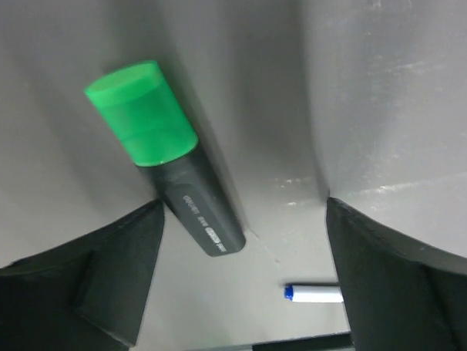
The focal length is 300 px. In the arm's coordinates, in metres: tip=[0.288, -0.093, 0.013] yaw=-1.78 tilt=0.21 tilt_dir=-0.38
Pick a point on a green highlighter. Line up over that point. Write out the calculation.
Green highlighter: pixel (133, 98)
Going straight down, the gripper lands at: (243, 203)
Error right in the picture ≈ -0.034 m
Error up in the picture ≈ 0.066 m
Picture right, in the arm's axes = (cos(yaw), sin(yaw)) = (cos(-1.78), sin(-1.78)) = (-0.208, -0.978)
Picture up, in the arm's axes = (-sin(yaw), cos(yaw)) = (0.978, -0.208)
Move = error right × picture right + error up × picture up = -0.034 × (-0.208, -0.978) + 0.066 × (0.978, -0.208) = (0.072, 0.020) m
Target = tip + move = (0.288, -0.093) + (0.072, 0.020) = (0.360, -0.073) m
Distance to move = √(0.072² + 0.020²) = 0.075 m
Lined up to begin with (within 0.02 m)? 0.075 ≥ 0.02, so no
